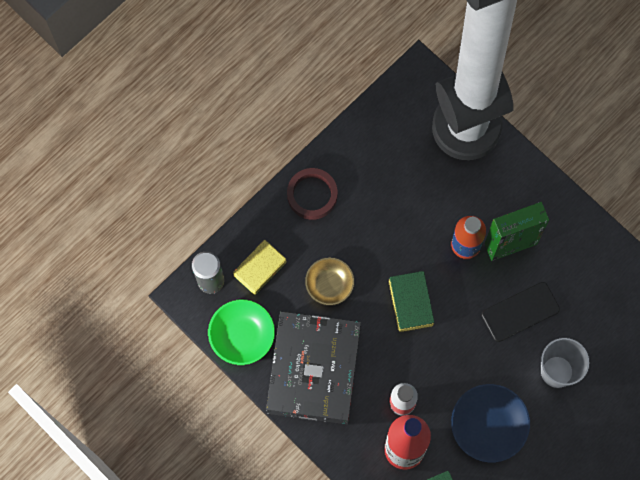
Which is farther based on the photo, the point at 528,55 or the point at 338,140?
the point at 528,55

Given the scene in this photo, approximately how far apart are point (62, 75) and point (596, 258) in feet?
5.549

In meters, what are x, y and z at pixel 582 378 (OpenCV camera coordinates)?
(0.489, 0.258, 2.896)

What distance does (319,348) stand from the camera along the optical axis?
296.9cm

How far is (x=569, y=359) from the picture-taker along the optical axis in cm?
299.6

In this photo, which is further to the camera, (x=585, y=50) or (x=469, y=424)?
(x=585, y=50)

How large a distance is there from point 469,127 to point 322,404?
1.951ft

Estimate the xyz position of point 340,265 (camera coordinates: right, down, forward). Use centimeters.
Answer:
(4.0, 5.0, 304.6)

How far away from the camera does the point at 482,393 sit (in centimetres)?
298.2

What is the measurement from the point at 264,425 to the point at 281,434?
1.90 inches

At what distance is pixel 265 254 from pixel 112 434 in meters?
1.037

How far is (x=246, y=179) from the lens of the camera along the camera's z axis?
4.048 m

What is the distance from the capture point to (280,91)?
4.112 meters

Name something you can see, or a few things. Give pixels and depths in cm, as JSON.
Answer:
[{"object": "can", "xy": [208, 272], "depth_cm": 292.6}, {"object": "bottle", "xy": [468, 237], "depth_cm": 295.7}]

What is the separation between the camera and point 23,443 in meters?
3.872

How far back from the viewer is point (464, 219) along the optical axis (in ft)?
9.750

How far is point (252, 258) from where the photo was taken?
3.039 meters

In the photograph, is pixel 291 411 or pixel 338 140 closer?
pixel 291 411
